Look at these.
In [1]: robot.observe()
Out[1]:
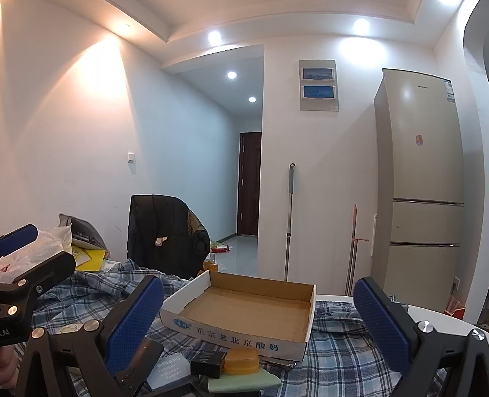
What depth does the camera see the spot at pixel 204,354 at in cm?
24cm
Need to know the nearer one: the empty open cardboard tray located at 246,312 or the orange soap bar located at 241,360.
the orange soap bar
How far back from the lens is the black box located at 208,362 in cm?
20cm
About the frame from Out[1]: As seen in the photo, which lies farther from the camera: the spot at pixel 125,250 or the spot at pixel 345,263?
the spot at pixel 125,250
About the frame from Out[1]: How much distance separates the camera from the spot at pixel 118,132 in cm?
183cm
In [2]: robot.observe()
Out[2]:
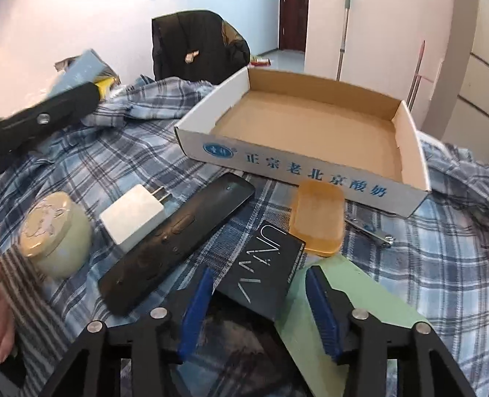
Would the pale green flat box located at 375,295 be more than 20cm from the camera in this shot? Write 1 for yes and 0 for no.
0
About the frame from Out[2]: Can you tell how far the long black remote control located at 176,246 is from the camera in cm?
16cm
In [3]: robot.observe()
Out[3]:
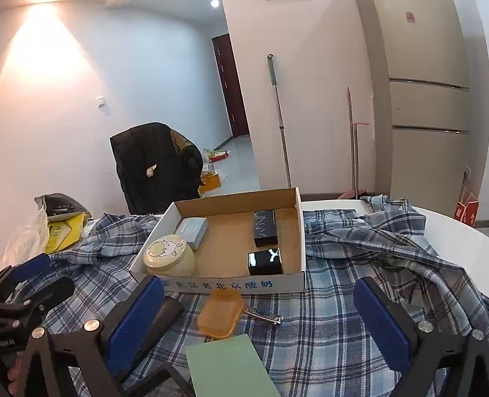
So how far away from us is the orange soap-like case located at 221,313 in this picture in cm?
23cm
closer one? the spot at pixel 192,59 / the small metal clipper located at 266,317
the small metal clipper located at 266,317
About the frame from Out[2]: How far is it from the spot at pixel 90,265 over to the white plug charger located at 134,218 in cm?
6cm
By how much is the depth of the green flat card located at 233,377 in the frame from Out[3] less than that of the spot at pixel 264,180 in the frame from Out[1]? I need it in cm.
166cm
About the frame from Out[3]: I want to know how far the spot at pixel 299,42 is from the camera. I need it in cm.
124cm
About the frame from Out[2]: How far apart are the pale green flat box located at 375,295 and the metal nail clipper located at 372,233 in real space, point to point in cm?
6cm
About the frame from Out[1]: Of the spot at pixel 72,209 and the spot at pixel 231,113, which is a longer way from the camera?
the spot at pixel 231,113
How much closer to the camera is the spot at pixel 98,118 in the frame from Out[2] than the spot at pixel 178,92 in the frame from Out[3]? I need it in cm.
255cm
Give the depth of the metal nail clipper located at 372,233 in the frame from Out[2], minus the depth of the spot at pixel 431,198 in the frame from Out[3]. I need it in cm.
-84cm
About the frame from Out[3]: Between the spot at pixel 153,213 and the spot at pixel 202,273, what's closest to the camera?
the spot at pixel 202,273
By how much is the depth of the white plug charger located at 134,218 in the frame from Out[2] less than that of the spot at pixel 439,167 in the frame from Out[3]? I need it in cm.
74cm
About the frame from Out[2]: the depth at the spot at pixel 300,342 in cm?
10cm
